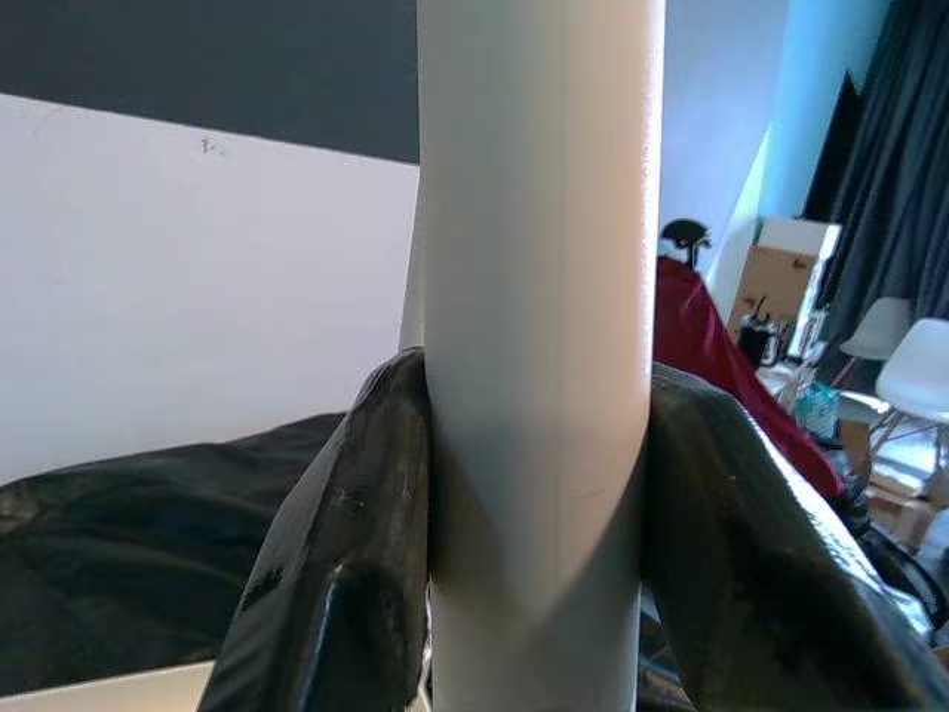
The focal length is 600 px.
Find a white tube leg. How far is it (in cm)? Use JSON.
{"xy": [541, 89], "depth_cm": 6.6}
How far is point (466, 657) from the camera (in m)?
0.079
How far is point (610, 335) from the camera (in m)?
0.070
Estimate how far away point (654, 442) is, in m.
0.074
